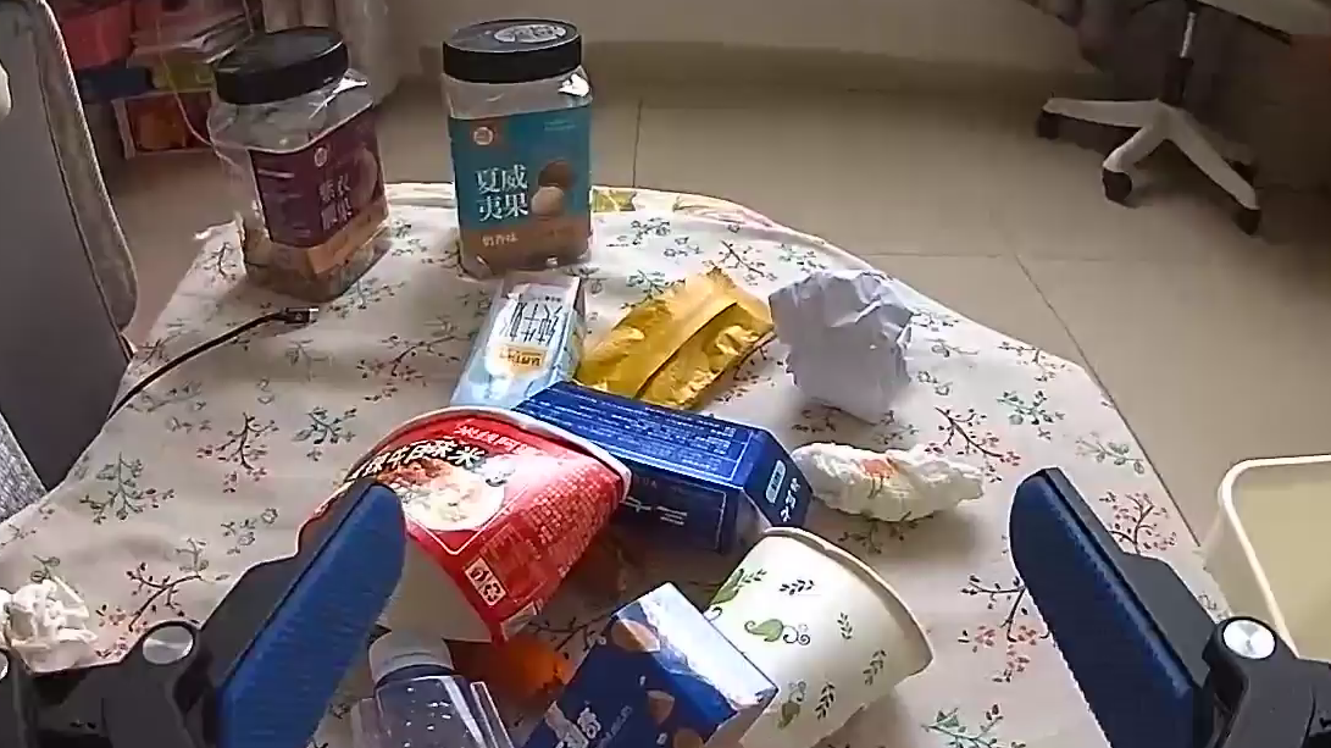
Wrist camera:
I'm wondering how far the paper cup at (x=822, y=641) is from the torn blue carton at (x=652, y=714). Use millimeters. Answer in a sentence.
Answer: From the torn blue carton at (x=652, y=714) to the paper cup at (x=822, y=641) it is 65 millimeters.
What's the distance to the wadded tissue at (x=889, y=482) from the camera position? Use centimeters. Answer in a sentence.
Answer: From where the picture was taken, the wadded tissue at (x=889, y=482) is about 33 centimeters away.
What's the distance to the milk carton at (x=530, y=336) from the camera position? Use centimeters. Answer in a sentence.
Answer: The z-distance from the camera to the milk carton at (x=530, y=336) is 39 centimeters.
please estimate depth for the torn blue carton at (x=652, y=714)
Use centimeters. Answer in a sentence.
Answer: The distance from the camera to the torn blue carton at (x=652, y=714) is 20 centimeters.
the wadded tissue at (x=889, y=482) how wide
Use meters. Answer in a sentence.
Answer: For the wadded tissue at (x=889, y=482), the width is 0.03 meters.
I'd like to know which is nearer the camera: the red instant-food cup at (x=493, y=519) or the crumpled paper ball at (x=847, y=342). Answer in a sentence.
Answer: The nearer to the camera, of the red instant-food cup at (x=493, y=519) and the crumpled paper ball at (x=847, y=342), is the red instant-food cup.
